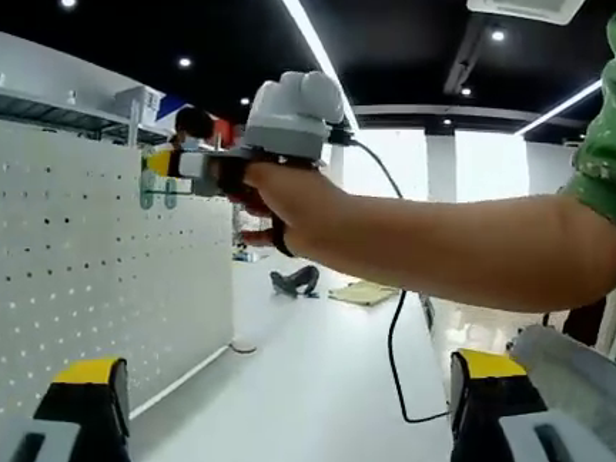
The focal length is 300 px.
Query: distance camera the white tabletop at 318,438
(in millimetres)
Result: 329 millimetres
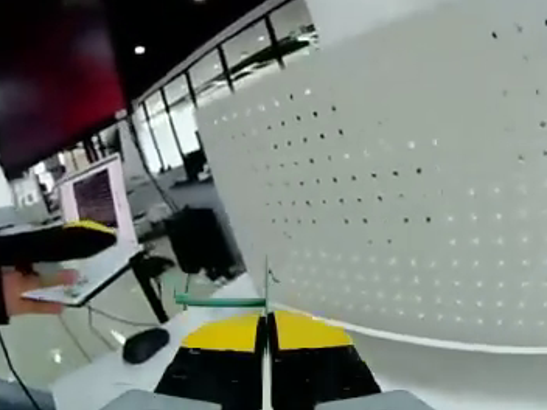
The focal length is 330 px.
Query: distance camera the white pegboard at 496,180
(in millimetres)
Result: 241 millimetres
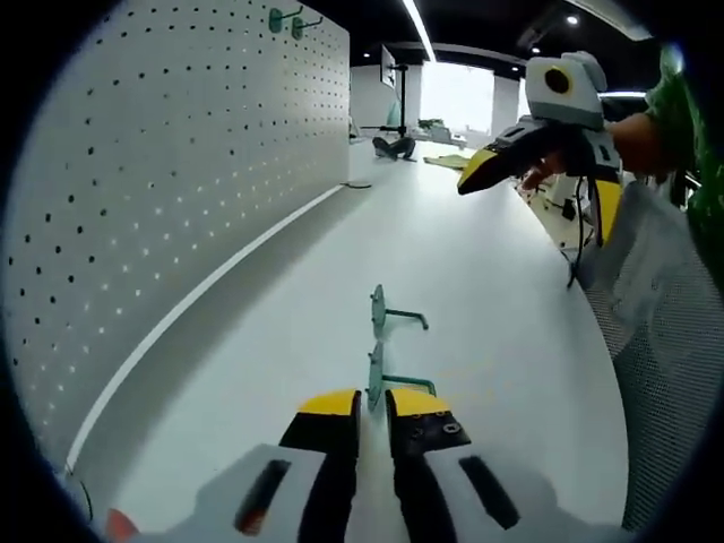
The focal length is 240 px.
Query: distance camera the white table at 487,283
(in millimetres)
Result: 229 millimetres
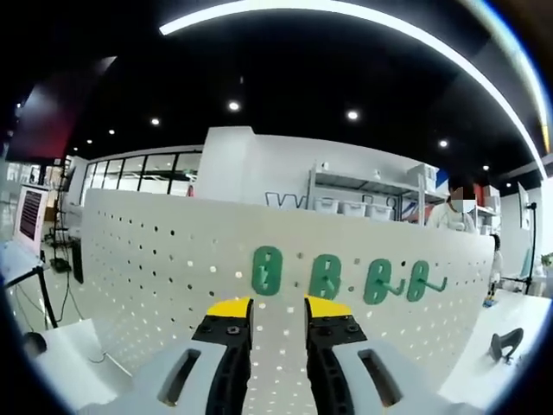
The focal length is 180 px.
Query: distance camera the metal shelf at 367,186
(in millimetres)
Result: 2249 millimetres
